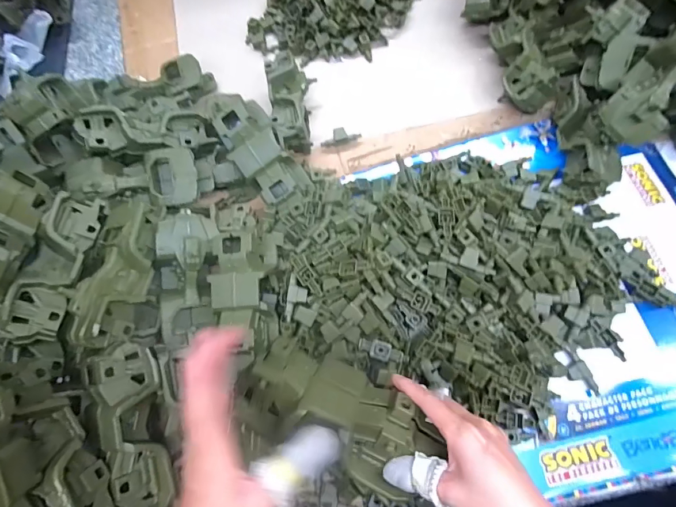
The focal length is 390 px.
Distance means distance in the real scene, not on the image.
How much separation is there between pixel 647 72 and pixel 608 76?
0.044 m

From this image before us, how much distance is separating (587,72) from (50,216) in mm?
754

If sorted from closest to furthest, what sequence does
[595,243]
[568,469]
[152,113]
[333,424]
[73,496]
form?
1. [333,424]
2. [73,496]
3. [568,469]
4. [595,243]
5. [152,113]

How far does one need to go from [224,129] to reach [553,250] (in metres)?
0.464

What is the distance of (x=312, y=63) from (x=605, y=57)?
18.49 inches

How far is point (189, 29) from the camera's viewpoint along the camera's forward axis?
78.4 centimetres

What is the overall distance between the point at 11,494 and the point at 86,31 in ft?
2.874

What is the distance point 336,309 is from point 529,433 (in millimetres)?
283

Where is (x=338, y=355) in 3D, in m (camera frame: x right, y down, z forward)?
(0.001, 0.126, 0.486)

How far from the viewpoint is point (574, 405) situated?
19.66 inches

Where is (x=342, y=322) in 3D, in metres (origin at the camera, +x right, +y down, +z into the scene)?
(0.006, 0.089, 0.505)

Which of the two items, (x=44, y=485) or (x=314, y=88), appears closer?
(x=44, y=485)

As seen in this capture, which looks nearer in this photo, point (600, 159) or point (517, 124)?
point (600, 159)

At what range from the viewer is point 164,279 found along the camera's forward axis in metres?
0.533

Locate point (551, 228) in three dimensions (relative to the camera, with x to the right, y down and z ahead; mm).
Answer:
(287, -34, 528)

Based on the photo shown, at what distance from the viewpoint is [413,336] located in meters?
0.505

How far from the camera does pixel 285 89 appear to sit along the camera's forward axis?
2.131 ft

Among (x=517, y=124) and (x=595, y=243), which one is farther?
(x=517, y=124)

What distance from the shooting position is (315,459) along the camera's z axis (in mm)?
248

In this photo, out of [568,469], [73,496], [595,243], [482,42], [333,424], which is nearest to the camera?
[333,424]

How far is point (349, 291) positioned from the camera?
1.673 feet

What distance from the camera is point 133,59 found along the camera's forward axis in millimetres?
783

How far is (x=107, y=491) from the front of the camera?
38.2cm
